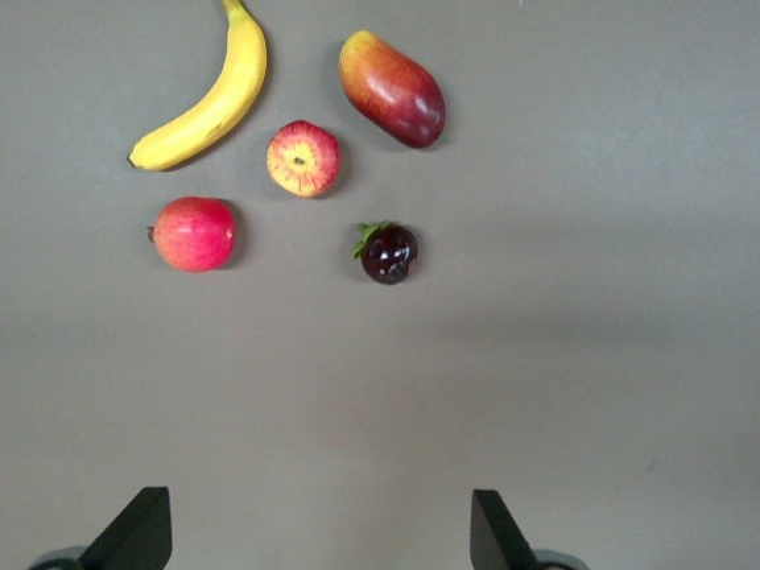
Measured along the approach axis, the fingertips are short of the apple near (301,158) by 0.32 m.
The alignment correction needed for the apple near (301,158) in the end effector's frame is 0.04 m to the left and 0.19 m up.
